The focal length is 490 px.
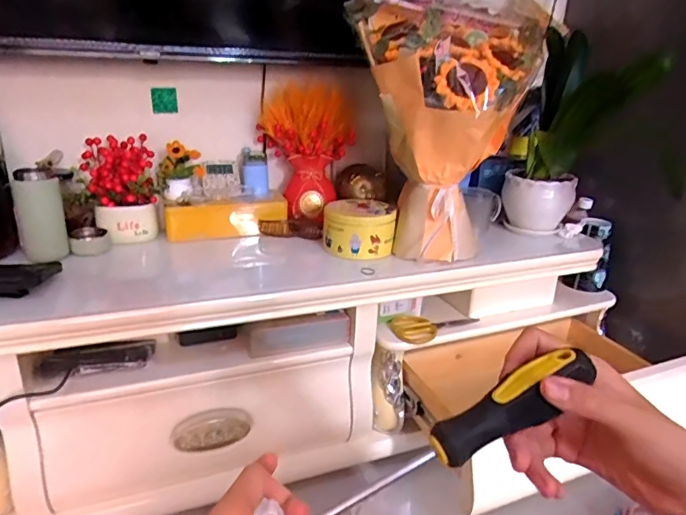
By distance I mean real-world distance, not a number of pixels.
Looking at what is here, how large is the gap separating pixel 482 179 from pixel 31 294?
0.90 metres

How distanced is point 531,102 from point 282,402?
2.899 ft

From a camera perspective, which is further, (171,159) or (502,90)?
(171,159)

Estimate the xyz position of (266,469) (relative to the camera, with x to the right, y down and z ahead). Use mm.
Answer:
(-44, 121, 281)

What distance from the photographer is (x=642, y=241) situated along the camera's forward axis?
118.8 centimetres

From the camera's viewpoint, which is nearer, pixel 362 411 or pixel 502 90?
pixel 502 90

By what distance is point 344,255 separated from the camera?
0.89m

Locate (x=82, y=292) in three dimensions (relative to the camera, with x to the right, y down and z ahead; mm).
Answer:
(-482, 66, 916)

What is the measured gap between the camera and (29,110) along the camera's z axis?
2.835ft

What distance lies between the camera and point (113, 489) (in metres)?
0.80

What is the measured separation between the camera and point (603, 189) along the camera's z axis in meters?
1.14

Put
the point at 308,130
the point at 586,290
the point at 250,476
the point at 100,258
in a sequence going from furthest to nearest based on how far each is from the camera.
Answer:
the point at 586,290
the point at 308,130
the point at 100,258
the point at 250,476

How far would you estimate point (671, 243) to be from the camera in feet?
3.88

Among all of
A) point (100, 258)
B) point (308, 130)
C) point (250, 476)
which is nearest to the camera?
point (250, 476)

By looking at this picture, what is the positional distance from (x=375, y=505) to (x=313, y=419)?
0.590 ft

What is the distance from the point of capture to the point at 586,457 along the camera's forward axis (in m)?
0.32

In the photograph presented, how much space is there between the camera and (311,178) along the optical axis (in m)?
1.00

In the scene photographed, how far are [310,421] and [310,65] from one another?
0.68 m

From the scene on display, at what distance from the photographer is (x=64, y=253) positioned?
0.83 metres

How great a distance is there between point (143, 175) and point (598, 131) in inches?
33.23

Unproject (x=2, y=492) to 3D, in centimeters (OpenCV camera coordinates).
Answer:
(-49.9, 34.5, 72.3)

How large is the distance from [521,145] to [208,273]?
2.497ft

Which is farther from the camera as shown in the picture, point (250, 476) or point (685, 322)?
point (685, 322)
